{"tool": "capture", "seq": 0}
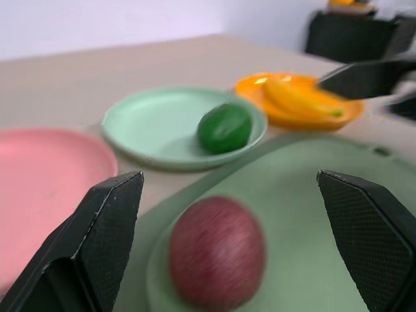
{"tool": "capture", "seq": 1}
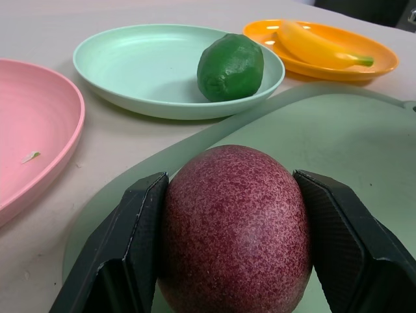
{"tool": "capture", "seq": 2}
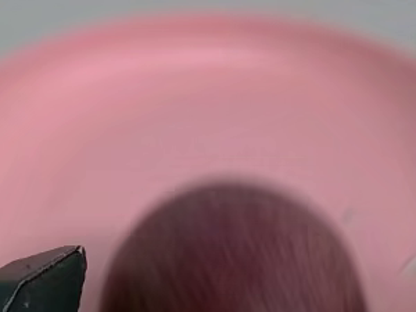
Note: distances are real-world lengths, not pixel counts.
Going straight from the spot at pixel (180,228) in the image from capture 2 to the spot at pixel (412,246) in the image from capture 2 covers 9.6 centimeters.
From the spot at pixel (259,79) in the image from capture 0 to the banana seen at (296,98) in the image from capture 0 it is 10.3 centimeters.
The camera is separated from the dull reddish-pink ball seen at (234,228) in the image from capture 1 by 6.6 centimeters.
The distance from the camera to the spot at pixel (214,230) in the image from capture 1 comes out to 6.7 centimeters.
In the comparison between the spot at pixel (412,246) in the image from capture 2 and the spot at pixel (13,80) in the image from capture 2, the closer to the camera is the spot at pixel (412,246) in the image from capture 2.
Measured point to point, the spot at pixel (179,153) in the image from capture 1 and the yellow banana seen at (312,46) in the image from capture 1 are 23.5 centimeters apart.
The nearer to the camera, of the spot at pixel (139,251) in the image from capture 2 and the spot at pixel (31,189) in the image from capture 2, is the spot at pixel (139,251) in the image from capture 2.
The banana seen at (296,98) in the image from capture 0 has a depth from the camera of 36.8 centimeters.
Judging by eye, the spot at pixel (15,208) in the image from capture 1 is 11.1 centimeters from the camera.
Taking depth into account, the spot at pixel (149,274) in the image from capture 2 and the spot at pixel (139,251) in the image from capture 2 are 0.5 centimeters apart.
